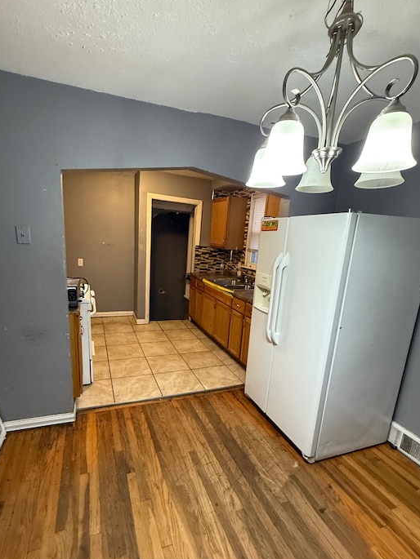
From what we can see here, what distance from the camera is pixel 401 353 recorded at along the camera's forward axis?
86.4 inches

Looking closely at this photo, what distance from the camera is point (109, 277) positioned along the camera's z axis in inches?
191

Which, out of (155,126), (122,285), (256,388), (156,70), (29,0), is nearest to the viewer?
(29,0)

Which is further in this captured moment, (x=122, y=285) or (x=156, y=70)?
(x=122, y=285)

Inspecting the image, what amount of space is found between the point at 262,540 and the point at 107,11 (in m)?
2.72

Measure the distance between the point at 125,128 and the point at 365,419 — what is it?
9.38 ft

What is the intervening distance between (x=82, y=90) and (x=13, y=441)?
2.59 metres

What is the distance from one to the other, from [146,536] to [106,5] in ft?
8.44

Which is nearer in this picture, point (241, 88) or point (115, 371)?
point (241, 88)

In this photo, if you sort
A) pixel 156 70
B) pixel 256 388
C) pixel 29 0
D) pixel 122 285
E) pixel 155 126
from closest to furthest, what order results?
pixel 29 0
pixel 156 70
pixel 155 126
pixel 256 388
pixel 122 285

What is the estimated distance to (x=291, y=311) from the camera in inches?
84.6

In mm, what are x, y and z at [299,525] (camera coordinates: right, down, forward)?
(522, 1457, 1514)

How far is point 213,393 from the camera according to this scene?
9.14 ft

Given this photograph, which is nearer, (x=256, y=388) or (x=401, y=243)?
(x=401, y=243)

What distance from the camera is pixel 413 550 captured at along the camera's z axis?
1457 millimetres

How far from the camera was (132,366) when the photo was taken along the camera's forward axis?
10.3ft

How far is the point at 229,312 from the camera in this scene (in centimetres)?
369

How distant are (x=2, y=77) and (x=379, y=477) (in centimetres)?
368

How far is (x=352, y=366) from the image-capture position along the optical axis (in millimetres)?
1983

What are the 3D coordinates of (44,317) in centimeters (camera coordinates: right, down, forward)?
(-126, 30, 196)

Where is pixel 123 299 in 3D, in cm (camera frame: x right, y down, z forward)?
(-164, 39, 500)

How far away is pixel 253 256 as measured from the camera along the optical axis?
446 centimetres

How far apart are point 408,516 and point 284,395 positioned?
0.98 m
